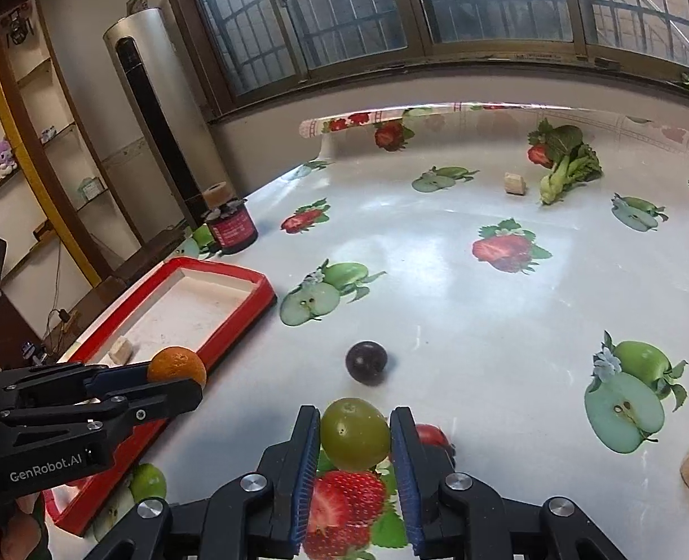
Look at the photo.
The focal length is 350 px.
The spot at pixel (x=126, y=252) is how far from the green fruit at (x=356, y=433) in cm? Number only.
Answer:
230.4
Estimate how far from the lens the green fruit at (x=356, y=433) is. In cm, please. Number only.
Answer:
11.4
Let me check the distance from the spot at pixel (x=539, y=423) to the spot at pixel (x=287, y=291). In cm, please. Number only.
Answer:
25.2
Find which of the spot at pixel (x=539, y=423) and the spot at pixel (x=427, y=264) lies farther from the camera.
Answer:
spot at pixel (x=427, y=264)
Checking: how far is the spot at pixel (x=348, y=439) from the spot at pixel (x=427, y=264) in cm? Number only.
Answer:
22.1
Estimate, in the real 3D scene, the distance from the spot at pixel (x=143, y=79) to the spot at pixel (x=471, y=388). In cm, please. Number only.
Answer:
204.2
From this vantage point, how far off is the spot at pixel (x=143, y=79) in cm? Number only.
Answer:
140.6
